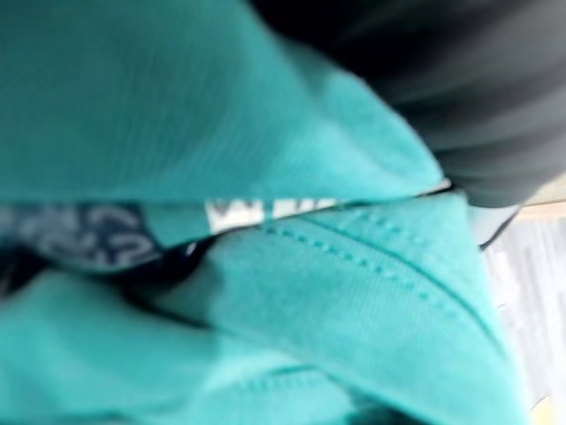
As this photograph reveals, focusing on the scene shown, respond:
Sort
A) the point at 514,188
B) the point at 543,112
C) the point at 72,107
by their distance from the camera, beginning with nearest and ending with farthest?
the point at 72,107 → the point at 543,112 → the point at 514,188

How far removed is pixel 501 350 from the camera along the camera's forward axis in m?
0.063

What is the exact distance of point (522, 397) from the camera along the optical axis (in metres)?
0.073

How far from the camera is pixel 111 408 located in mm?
47

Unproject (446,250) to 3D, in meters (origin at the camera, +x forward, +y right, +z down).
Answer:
(0.061, 0.036, 0.007)

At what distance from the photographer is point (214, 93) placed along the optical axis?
41 millimetres

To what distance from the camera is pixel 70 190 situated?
41mm

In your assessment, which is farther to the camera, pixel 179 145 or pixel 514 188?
pixel 514 188

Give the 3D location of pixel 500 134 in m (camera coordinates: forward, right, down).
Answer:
(0.071, 0.056, -0.023)

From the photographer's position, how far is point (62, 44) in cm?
3.6

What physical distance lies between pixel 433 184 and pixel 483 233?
7.6 cm

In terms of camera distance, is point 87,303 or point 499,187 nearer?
point 87,303

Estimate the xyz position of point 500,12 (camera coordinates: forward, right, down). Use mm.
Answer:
(47, 38, -37)

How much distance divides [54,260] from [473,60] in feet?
0.289

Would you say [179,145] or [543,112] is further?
[543,112]

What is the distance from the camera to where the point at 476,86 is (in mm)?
59

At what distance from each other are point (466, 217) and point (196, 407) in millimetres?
77

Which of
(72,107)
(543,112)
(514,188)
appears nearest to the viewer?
(72,107)

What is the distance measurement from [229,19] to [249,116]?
0.013 metres

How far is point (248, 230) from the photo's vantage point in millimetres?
56

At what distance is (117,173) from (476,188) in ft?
0.343

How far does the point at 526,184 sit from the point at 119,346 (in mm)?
121

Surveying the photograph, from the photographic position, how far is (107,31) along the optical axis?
0.121ft
